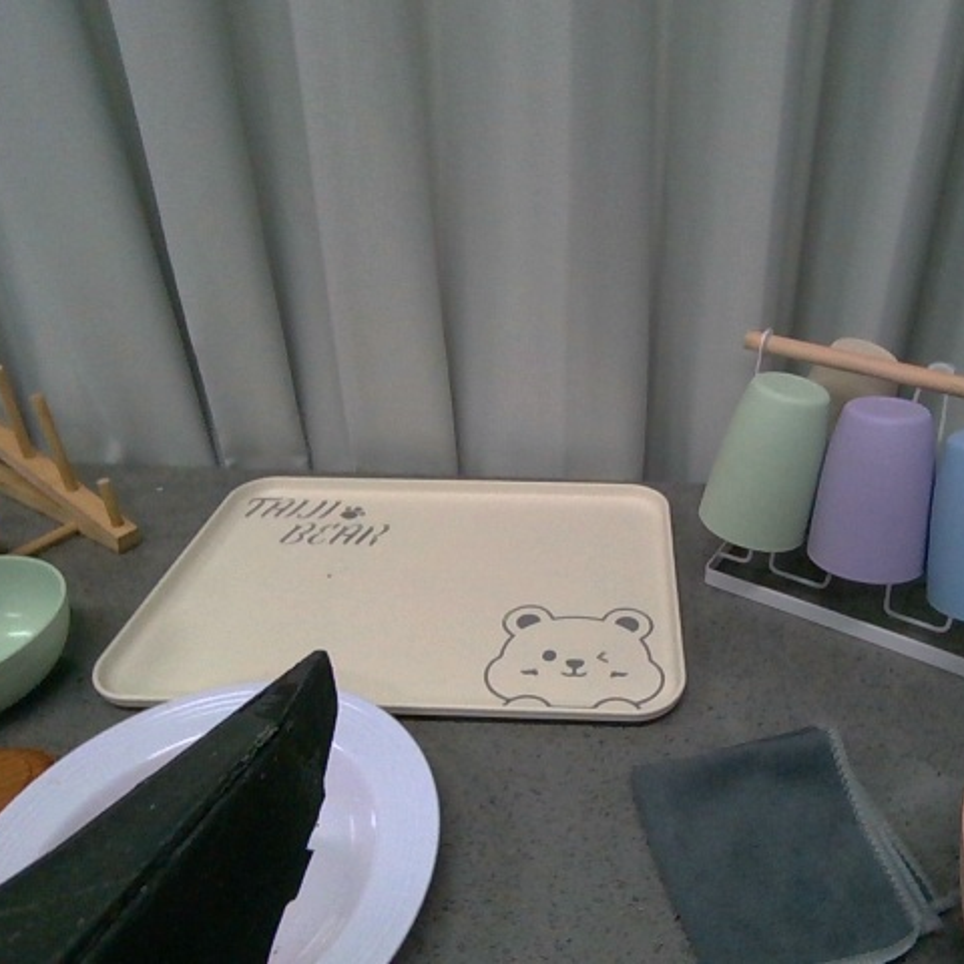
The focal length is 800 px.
[request] Project the fingertip-to-plate near (354,908) vector onto the approach axis: how long is it? Give it in centimetres. Roughly is fine. Tell me briefly.
[reply] The plate near (354,908): 14 cm.
[request] Tell me which way, left or right, the TCP should go for the plate near (354,908). Tell me briefly.
[reply] My answer: left.
[request] up or down in the picture so the gripper points at the plate near (354,908)
Answer in a sentence.
[reply] Go down to aim at the plate near (354,908).
